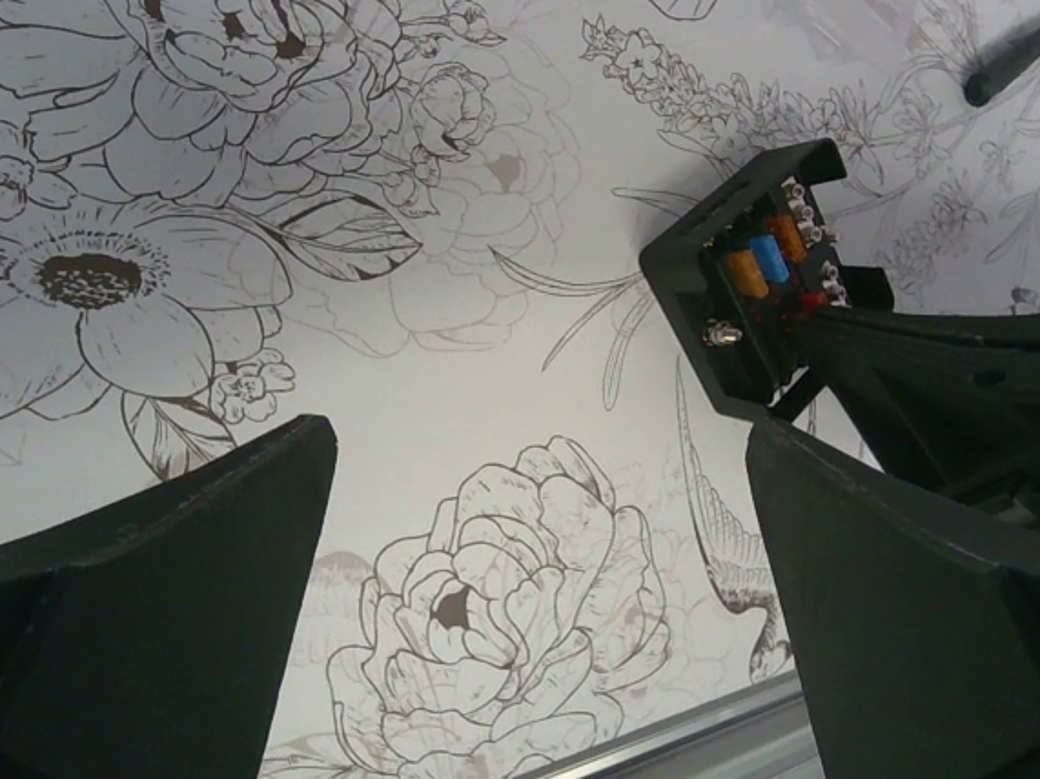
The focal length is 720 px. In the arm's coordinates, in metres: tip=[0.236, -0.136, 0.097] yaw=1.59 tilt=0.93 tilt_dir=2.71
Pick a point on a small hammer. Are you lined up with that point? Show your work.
Small hammer: at (1020, 57)
Where the gripper would land, going straight down: (382, 383)
Gap right in the picture ≈ 0.351 m
Gap up in the picture ≈ 0.156 m
Picture right, in the arm's axes = (cos(yaw), sin(yaw)) = (cos(1.59), sin(1.59)) = (-0.019, 1.000)
Picture up, in the arm's axes = (-sin(yaw), cos(yaw)) = (-1.000, -0.019)
Move = gap right × picture right + gap up × picture up = 0.351 × (-0.019, 1.000) + 0.156 × (-1.000, -0.019) = (-0.163, 0.348) m
Goal = tip + move = (0.236, -0.136) + (-0.163, 0.348) = (0.073, 0.212) m
Distance to move = √((-0.163)² + 0.348²) = 0.384 m
Lined up (within 0.02 m)? 0.384 ≥ 0.02, so no
